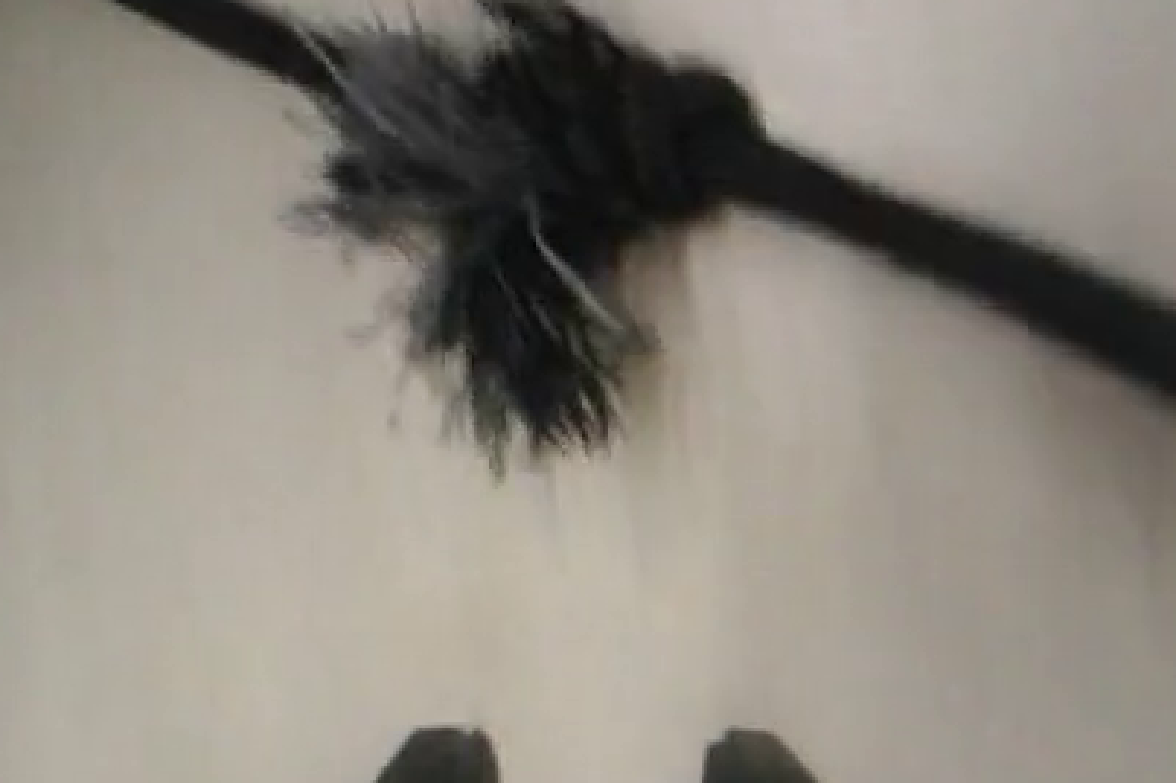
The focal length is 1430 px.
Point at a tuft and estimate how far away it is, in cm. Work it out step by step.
Pixel: (513, 155)
Endpoints: (408, 343), (563, 1)
Span in the image = sqrt((563 - 408)^2 + (343 - 1)^2) = 375 px
Actual span ≈ 5.3 cm
Distance = focal length * actual span / span in the image = 1430 * 5.3 / 375 = 20.2 cm
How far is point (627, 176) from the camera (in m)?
0.197
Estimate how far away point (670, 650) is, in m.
0.212
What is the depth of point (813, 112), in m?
0.191
